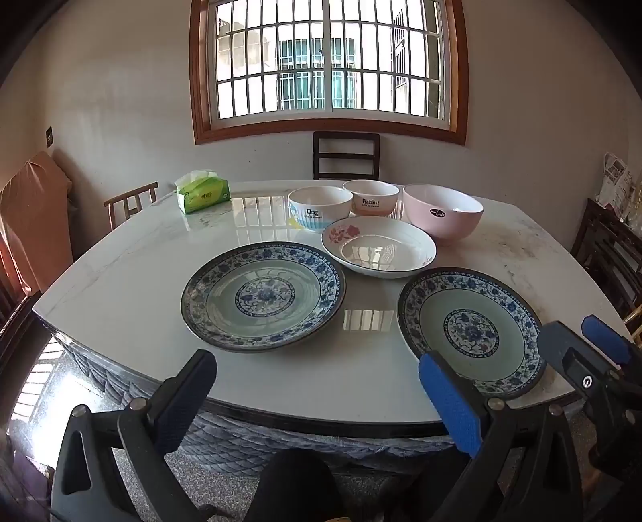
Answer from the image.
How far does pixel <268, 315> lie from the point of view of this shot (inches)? 11.4 in
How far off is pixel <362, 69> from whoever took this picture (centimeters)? 106.6 cm
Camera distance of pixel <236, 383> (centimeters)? 21.0 cm
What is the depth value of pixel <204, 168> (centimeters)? 125.3 cm
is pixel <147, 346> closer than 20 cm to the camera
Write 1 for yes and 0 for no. 0
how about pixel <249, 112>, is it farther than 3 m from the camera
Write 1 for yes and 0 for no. 0
